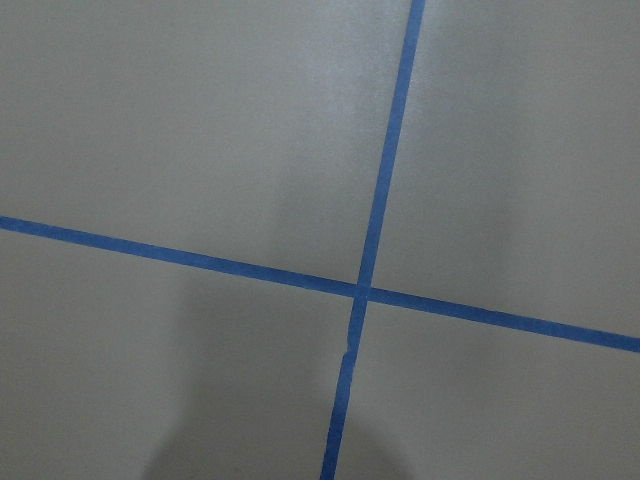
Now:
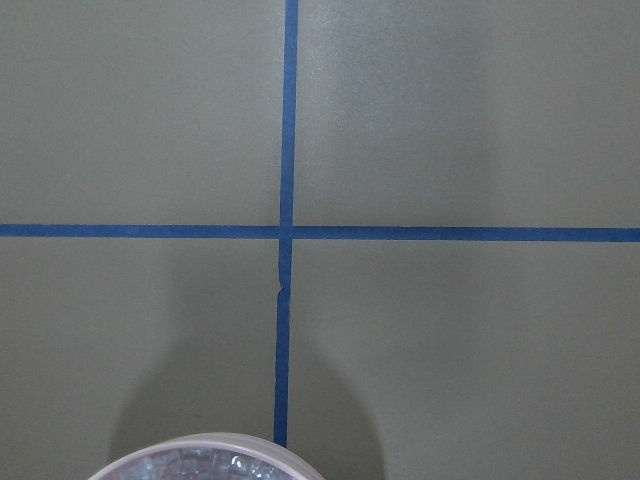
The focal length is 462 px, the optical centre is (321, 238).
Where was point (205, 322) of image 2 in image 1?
[262, 370]
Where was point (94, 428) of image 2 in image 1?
[128, 460]
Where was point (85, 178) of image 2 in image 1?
[163, 198]
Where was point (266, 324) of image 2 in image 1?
[326, 385]
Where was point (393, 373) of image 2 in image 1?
[451, 461]
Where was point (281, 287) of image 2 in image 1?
[348, 349]
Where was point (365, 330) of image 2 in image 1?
[429, 410]
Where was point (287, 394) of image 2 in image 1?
[336, 463]
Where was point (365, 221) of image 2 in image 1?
[447, 296]
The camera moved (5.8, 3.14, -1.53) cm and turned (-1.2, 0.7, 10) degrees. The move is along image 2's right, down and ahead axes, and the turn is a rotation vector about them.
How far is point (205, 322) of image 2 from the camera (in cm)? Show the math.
Match in image 1: (262, 370)
Lens distortion: small
With the camera's turn undone = (262, 370) rotated by (1.2, -0.7, -10) degrees = (280, 368)
Disparity in x = 280 - 205 = 75 px
Pixels from centre = 280 - 321 = -41 px
Depth = (focal length × move right - pixels from centre × move ahead) / disparity = (462 × 5.8 - (-41) × (-1.53)) / 75 = (2679.6 - 62.73) / 75 = 2616.87 / 75 = 34.9 cm
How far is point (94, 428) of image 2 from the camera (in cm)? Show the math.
Match in image 1: (128, 460)
Lens distortion: small
With the camera's turn undone = (128, 460) rotated by (1.2, -0.7, -10) degrees = (164, 480)
Disparity in x = 164 - 94 = 70 px
Pixels from centre = 164 - 321 = -157 px
Depth = (focal length × move right - pixels from centre × move ahead) / disparity = (462 × 5.8 - (-157) × (-1.53)) / 70 = (2679.6 - 240.21) / 70 = 2439.39 / 70 = 34.8 cm
